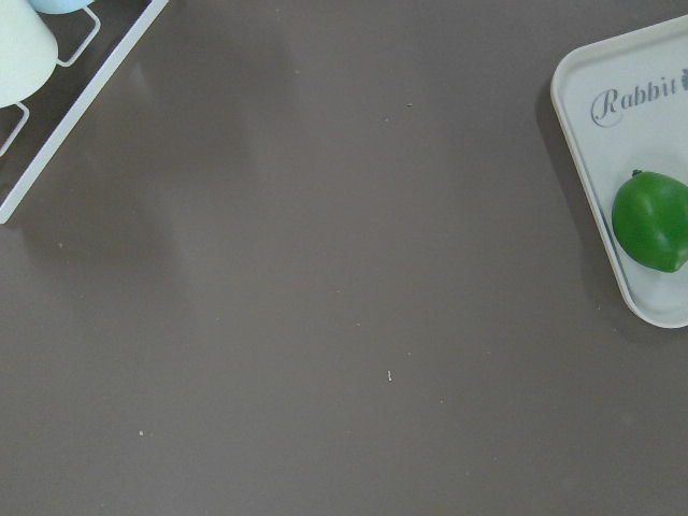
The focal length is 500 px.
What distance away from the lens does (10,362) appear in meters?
0.37

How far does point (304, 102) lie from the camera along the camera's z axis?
0.39 meters

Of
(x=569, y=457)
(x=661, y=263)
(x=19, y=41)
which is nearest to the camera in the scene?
(x=19, y=41)

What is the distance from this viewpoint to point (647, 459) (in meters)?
0.37

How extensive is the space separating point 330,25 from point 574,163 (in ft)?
0.71

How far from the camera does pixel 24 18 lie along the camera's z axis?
28.1cm

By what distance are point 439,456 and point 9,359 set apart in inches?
12.83

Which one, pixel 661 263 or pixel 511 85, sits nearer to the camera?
pixel 661 263

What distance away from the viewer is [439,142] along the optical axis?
1.259 feet

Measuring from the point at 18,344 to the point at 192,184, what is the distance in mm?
175

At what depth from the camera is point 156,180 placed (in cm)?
37.9

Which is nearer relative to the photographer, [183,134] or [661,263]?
[661,263]

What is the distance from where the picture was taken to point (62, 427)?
0.37 metres

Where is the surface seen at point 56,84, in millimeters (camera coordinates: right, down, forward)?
(-220, -135, 381)

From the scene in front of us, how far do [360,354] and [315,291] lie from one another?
0.06m

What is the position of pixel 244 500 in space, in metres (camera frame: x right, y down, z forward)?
(-0.073, 0.174, 0.364)

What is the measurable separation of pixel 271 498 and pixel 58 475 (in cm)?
15.7

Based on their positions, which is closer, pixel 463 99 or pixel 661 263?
pixel 661 263

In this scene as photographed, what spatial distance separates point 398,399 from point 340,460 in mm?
62

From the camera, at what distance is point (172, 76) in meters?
0.39

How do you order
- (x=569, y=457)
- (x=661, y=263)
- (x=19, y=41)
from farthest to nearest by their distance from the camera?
(x=569, y=457) → (x=661, y=263) → (x=19, y=41)

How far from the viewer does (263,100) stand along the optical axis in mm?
385

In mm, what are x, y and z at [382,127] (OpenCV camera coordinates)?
(29, -103, 384)
